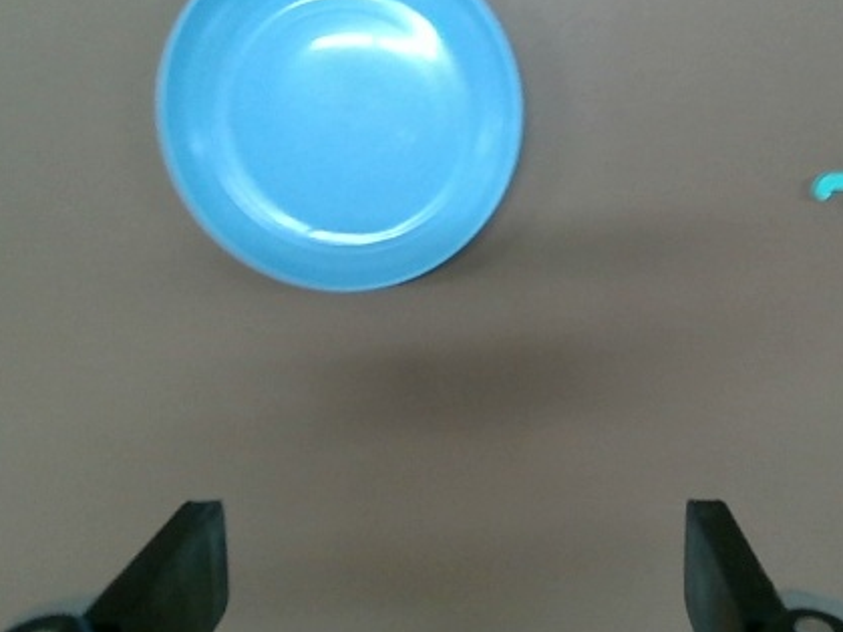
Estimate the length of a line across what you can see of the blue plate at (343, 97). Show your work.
True span ~ 19.8 cm
Edges: (157, 109), (522, 109)
Span in pixels = 522 - 157 = 365 px
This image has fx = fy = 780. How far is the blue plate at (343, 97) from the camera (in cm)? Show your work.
Distance from the camera = focal length * true span / span in pixels = 780 * 19.8 / 365 = 42.3 cm
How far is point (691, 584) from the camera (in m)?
0.143
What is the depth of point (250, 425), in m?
0.479
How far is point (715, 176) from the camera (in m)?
0.464
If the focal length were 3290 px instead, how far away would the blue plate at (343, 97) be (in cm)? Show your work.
Distance from the camera = focal length * true span / span in pixels = 3290 * 19.8 / 365 = 178.5 cm
